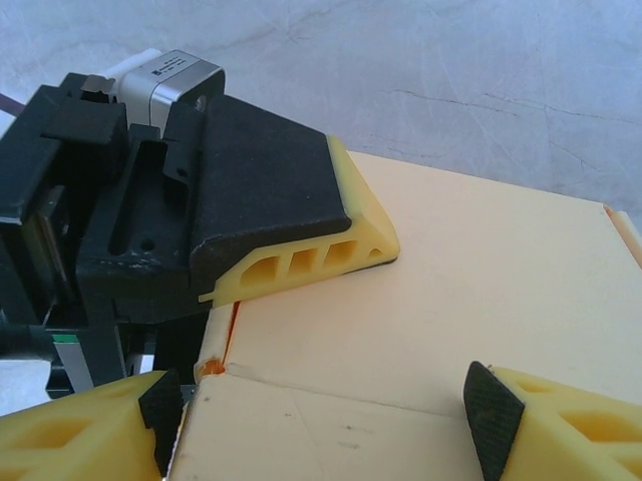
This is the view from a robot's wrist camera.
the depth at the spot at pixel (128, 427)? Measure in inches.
Maybe 2.8in.

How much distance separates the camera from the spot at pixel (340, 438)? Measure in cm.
Approximately 8.4cm.

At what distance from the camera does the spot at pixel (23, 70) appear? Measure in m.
Looks like 0.292m.

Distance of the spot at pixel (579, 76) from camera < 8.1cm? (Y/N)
N

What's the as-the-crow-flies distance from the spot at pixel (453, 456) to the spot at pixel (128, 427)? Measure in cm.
My estimate is 6.7cm.

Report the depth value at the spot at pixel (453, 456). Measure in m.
Approximately 0.086m.

